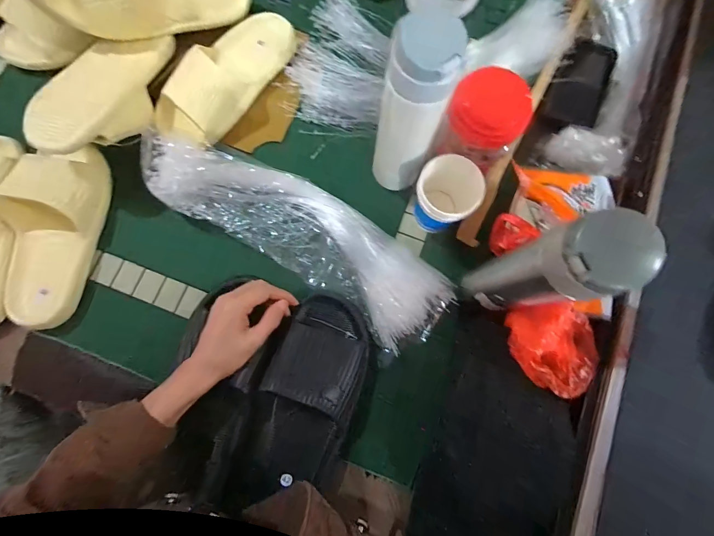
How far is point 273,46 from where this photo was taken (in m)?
0.505

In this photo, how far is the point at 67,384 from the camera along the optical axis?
0.439 metres

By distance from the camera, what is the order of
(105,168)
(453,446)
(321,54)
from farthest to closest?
1. (321,54)
2. (105,168)
3. (453,446)

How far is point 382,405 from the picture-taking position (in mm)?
433

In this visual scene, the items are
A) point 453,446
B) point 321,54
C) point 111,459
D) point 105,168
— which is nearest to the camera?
point 111,459

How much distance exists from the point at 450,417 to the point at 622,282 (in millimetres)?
263

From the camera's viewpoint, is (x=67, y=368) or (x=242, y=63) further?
(x=242, y=63)

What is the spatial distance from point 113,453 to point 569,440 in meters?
0.463

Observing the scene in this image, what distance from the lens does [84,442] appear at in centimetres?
33.0

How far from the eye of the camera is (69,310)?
0.434m

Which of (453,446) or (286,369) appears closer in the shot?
(286,369)

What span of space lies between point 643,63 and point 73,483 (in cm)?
87.2

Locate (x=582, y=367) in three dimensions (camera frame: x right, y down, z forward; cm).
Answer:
(23.4, 10.4, 35.4)

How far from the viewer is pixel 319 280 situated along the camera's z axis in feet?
1.486

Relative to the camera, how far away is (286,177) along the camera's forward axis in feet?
1.509

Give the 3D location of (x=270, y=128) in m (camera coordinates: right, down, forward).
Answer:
(-0.127, -0.205, 0.498)

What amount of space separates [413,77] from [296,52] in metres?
0.318

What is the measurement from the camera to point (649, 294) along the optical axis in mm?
407

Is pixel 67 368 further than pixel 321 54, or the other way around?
pixel 321 54

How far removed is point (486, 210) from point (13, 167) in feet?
2.057

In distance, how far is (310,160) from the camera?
0.490 metres

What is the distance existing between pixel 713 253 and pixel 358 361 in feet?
1.357

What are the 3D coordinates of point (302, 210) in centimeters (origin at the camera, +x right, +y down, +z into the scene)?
(-7.4, -7.8, 46.0)
